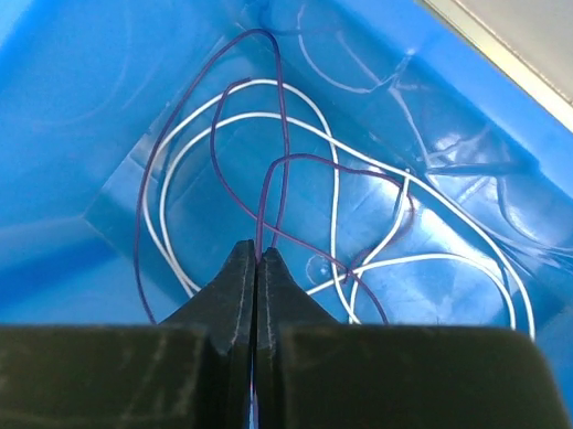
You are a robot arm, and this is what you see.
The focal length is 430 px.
Looking at the spot at (7,93) and the spot at (384,283), what sits nearer the lens is the spot at (7,93).
For the spot at (537,66) versus the spot at (378,13), closer to the camera is the spot at (378,13).
The image puts the spot at (314,282) at a depth of 8.3 inches.
The distance between the lens and the spot at (170,293) is 8.5 inches.
The camera sees the spot at (165,4) at a depth of 5.6 inches.
The segment joining the spot at (7,93) and the spot at (537,66) has a length of 8.8 inches.
